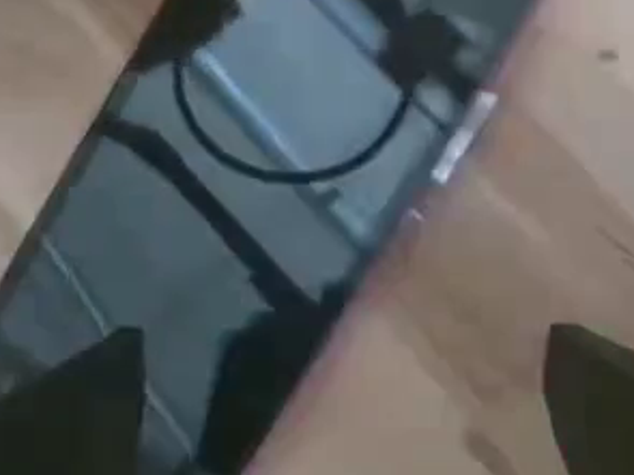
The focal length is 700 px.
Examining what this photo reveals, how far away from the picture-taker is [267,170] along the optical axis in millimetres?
156

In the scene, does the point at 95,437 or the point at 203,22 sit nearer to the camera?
the point at 95,437

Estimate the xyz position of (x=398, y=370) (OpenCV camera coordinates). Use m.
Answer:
(0.017, 0.029, 0.150)

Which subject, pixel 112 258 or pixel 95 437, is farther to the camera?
pixel 112 258

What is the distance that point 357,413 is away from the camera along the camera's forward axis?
5.94 inches

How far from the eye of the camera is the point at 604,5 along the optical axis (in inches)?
5.76

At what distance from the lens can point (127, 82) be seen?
16.3 cm

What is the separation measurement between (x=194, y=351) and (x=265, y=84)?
2.47 inches

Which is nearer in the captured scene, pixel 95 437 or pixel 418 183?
pixel 95 437

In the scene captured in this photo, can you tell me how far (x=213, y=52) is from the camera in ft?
0.524

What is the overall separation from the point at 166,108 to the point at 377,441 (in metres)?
0.089

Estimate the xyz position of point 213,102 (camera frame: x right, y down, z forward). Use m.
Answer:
(-0.024, -0.031, 0.159)

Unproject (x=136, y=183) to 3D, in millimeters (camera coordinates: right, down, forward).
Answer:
(-43, -13, 161)

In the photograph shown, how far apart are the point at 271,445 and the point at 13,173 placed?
9.1 cm

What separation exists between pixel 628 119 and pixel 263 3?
0.082 meters

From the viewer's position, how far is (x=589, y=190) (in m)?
0.145

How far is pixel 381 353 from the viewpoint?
5.93 inches

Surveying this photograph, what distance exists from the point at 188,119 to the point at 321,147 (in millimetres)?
32

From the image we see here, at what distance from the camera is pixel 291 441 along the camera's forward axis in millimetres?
153

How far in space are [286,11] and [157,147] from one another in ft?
0.141

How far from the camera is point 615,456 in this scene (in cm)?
8.9
